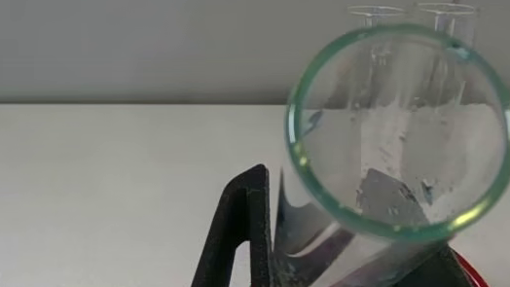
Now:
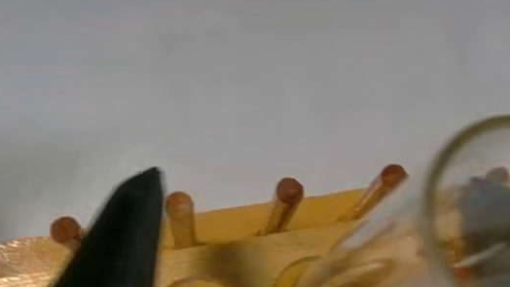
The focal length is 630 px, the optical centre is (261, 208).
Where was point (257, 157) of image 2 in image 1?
out of view
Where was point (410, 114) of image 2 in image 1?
out of view
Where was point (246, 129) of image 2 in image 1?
out of view
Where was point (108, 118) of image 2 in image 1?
out of view
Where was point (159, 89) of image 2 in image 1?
out of view
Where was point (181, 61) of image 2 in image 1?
out of view
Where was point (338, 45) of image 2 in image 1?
out of view
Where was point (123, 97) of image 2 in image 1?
out of view
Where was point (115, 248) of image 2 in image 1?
on the gripper
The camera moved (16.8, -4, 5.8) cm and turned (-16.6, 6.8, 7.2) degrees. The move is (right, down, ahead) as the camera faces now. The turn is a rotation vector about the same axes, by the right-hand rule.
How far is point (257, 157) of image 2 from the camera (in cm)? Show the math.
Match in image 1: out of view, so can't triangulate
Depth by eye ≈ 25.2 cm
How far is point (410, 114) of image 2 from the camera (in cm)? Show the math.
Match in image 1: out of view, so can't triangulate
Depth by eye ≈ 26.2 cm
